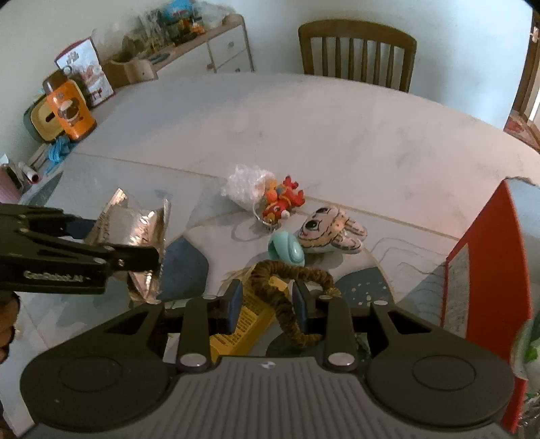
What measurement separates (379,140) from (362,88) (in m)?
0.155

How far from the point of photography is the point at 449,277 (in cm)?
17.4

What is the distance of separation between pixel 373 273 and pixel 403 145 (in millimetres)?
188

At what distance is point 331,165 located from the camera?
0.910 feet

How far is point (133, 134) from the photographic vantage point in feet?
1.320

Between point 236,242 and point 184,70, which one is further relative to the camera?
point 184,70

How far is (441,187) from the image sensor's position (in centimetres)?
23.8

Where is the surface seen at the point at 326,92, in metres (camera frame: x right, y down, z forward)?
(0.096, -0.229, 0.376)

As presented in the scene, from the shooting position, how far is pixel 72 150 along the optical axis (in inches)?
17.33

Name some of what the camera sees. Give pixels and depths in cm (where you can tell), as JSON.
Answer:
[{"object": "orange flask", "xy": [69, 108], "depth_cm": 38.9}, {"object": "cartoon-faced plush", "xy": [330, 230], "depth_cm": 19.6}, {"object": "crinkled clear plastic bag", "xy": [246, 186]}, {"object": "printed carton", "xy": [91, 74], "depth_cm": 50.0}, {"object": "red box", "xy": [485, 250], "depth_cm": 12.0}, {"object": "cluttered sideboard", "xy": [216, 41], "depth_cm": 77.0}]

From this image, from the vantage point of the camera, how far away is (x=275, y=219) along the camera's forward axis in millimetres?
236

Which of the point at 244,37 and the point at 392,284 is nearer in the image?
the point at 392,284

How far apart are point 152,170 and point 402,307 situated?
341mm

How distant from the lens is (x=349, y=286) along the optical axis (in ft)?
0.648

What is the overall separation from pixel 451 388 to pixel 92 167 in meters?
0.513

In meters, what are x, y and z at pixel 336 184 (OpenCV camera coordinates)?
(0.071, -0.046, 0.261)

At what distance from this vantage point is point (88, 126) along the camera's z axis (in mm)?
454

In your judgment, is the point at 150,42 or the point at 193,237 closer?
the point at 193,237
